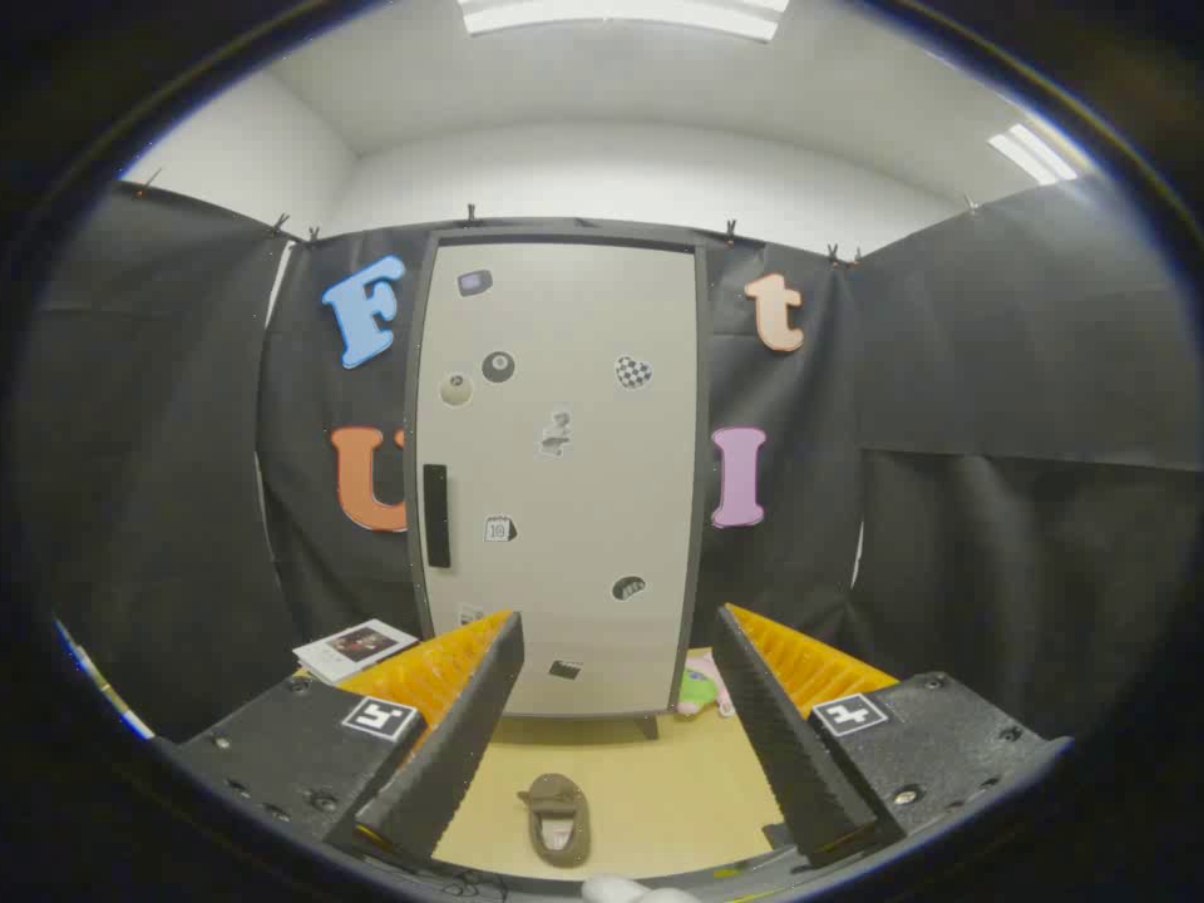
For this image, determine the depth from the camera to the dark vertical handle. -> 49.0 cm
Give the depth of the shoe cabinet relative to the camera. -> 51.1 cm
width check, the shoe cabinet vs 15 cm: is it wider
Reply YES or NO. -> YES
